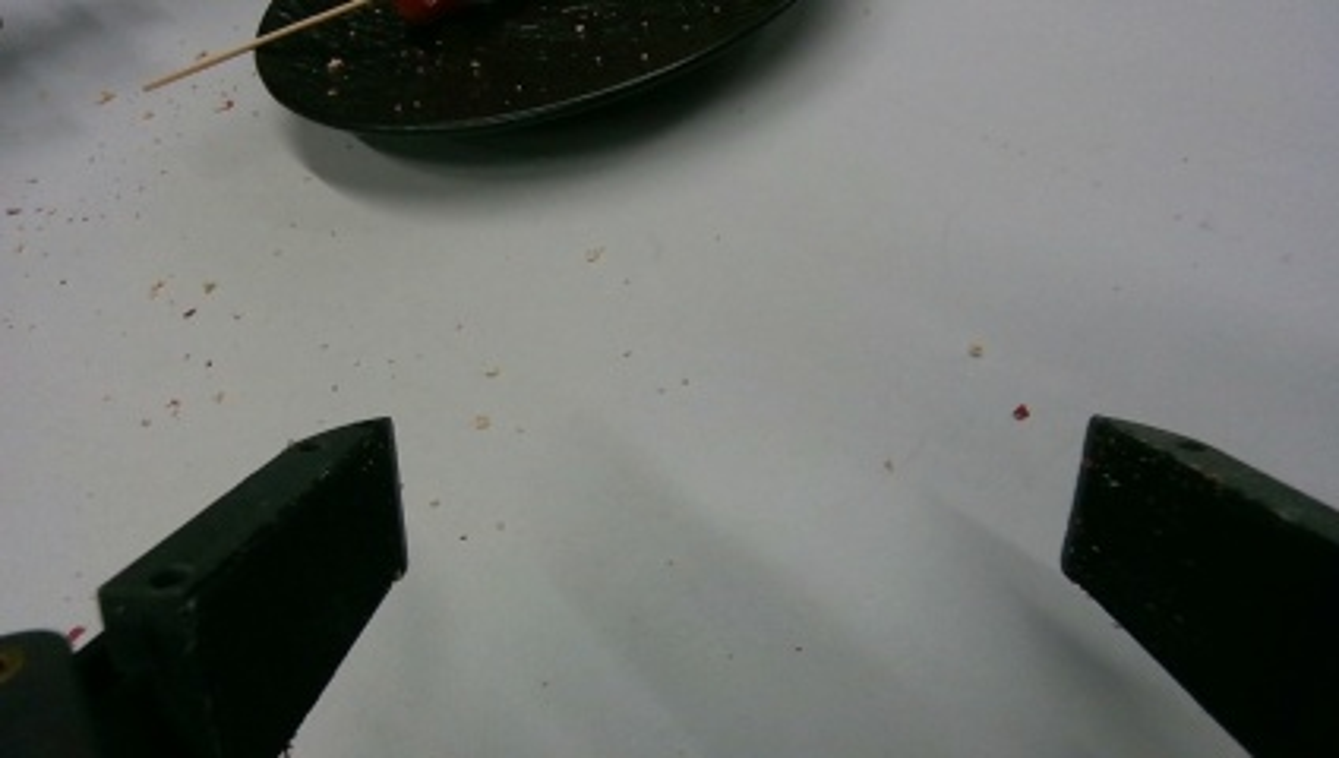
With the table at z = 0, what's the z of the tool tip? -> about 0.8 inches
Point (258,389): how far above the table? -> about 0.0 inches
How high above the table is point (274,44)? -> about 0.8 inches
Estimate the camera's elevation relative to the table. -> about 4.6 inches
